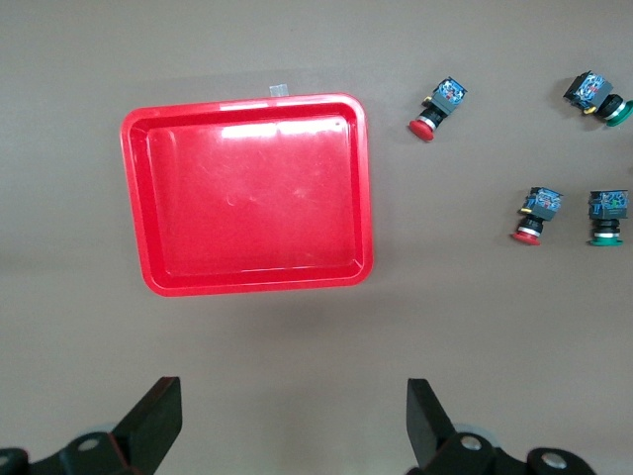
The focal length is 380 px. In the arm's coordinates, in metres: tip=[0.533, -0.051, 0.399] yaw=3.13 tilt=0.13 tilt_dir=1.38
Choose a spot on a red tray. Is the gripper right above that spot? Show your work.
Red tray: at (249, 190)
Spot straight below the gripper: (318, 225)
Error right in the picture: about -0.098 m
Error up in the picture: about 0.053 m
Picture right, in the arm's axes = (cos(yaw), sin(yaw)) = (cos(3.13), sin(3.13)) = (-1.000, 0.012)
Picture up, in the arm's axes = (-sin(yaw), cos(yaw)) = (-0.012, -1.000)
Move = error right * picture right + error up * picture up = -0.098 * (-1.000, 0.012) + 0.053 * (-0.012, -1.000) = (0.097, -0.054) m
Target = tip + move = (0.533, -0.051) + (0.097, -0.054) = (0.630, -0.105) m
Distance to move = sqrt(0.097^2 + (-0.054)^2) = 0.111 m
Lined up (within 0.02 m)? 0.111 >= 0.02, so no
